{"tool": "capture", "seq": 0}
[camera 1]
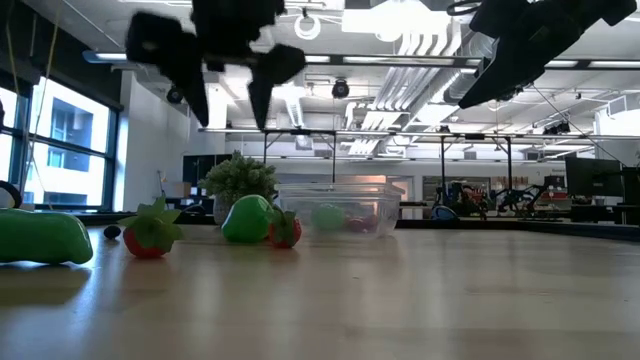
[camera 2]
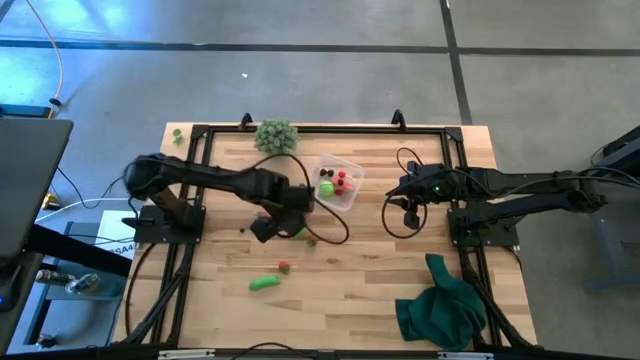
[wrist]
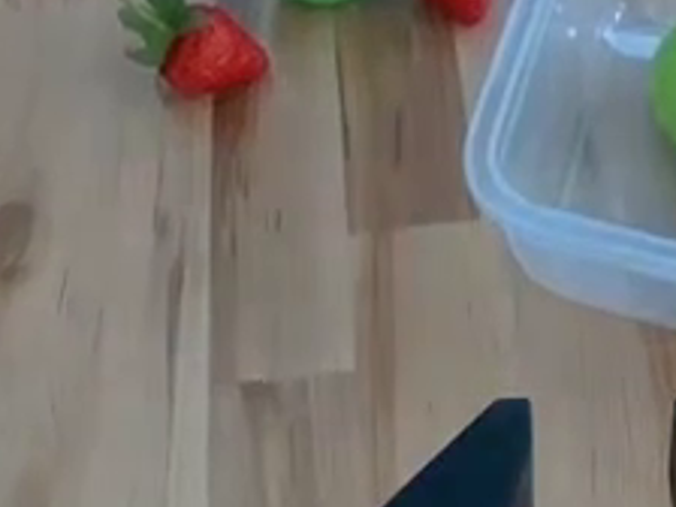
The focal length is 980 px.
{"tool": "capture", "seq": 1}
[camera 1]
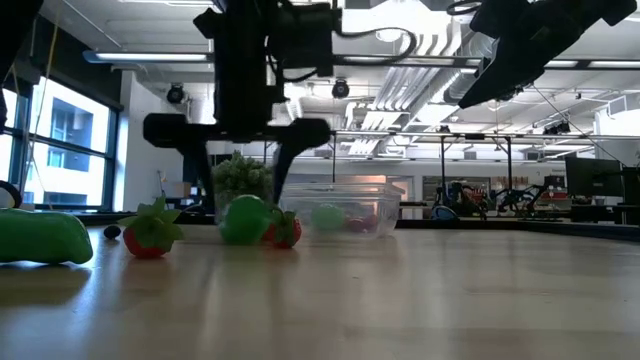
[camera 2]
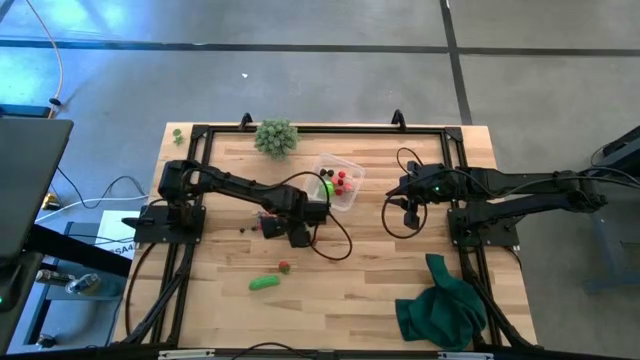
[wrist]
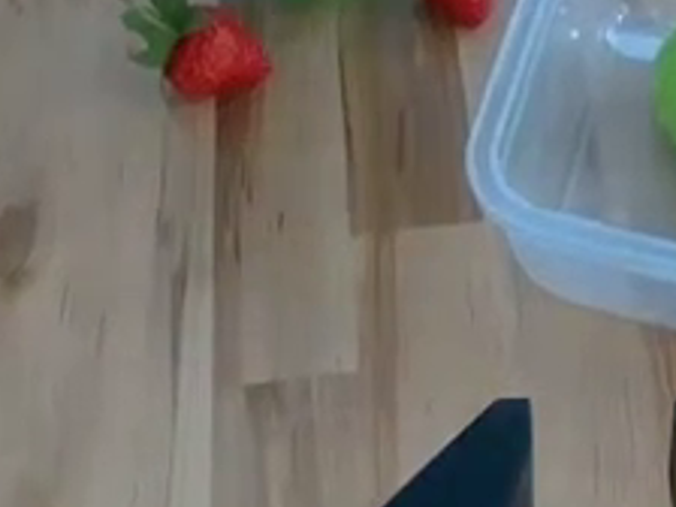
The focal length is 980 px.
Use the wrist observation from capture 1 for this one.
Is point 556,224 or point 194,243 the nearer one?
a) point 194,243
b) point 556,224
b
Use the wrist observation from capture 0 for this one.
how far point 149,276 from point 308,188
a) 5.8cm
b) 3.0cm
a
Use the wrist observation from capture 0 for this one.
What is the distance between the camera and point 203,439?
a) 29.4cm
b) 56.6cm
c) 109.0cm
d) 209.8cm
a
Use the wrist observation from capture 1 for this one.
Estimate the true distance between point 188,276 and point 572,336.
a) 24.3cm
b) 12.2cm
b
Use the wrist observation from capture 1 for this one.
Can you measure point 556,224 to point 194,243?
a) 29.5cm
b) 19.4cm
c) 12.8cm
c
